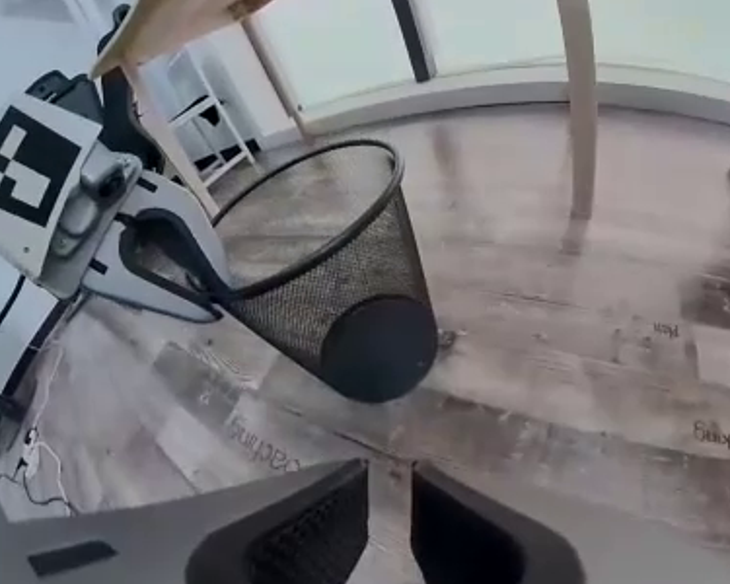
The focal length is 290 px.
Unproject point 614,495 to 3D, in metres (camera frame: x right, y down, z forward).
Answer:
(0.270, 0.219, 0.211)

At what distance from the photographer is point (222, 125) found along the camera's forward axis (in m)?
1.759

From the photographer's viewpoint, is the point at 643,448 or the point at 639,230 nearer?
the point at 643,448

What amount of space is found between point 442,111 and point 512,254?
0.922 meters

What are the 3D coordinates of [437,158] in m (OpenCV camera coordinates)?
(0.207, -0.400, 0.833)

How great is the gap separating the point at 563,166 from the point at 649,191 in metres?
0.211

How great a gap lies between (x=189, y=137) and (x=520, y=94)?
2.173m

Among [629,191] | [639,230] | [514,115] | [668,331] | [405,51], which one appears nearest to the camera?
[668,331]

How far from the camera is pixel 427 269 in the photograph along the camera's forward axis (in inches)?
21.41

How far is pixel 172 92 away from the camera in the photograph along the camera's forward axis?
1536mm

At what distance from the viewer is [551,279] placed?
426 millimetres

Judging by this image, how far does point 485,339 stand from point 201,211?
0.382 metres

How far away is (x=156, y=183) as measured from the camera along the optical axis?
0.193 m

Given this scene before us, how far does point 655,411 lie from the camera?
24.3 centimetres

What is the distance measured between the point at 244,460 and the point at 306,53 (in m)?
1.967

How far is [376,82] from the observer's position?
1463 mm

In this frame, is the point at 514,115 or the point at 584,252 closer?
the point at 584,252

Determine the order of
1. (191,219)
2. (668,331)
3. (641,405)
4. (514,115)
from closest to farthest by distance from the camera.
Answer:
(191,219)
(641,405)
(668,331)
(514,115)

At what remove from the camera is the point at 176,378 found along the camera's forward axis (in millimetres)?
633

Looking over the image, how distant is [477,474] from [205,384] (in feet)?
1.819

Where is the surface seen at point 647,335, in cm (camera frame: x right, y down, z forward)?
(39.1, 5.2, 30.4)

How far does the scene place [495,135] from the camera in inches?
32.23

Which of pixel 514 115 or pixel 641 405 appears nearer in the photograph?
pixel 641 405
